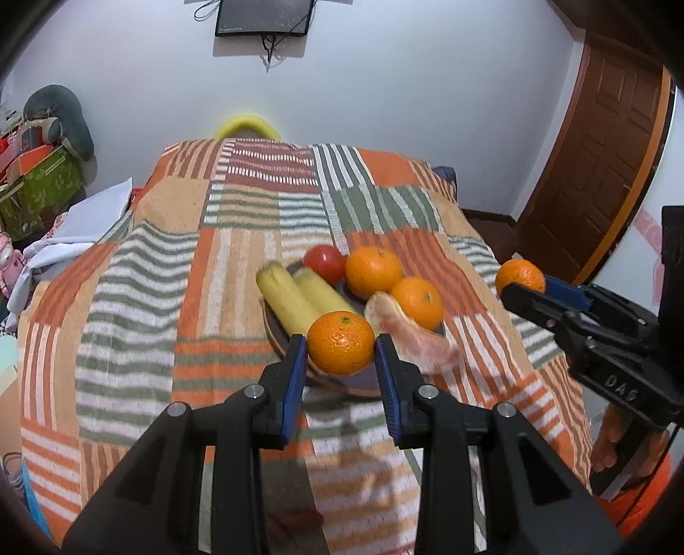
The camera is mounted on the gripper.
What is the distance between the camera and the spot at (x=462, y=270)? 37.8 cm
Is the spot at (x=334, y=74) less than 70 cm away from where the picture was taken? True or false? false
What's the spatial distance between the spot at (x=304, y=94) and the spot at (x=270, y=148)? 76.5 cm
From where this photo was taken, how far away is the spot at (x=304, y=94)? 100.4 cm
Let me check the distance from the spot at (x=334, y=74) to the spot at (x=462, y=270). 111.5 cm
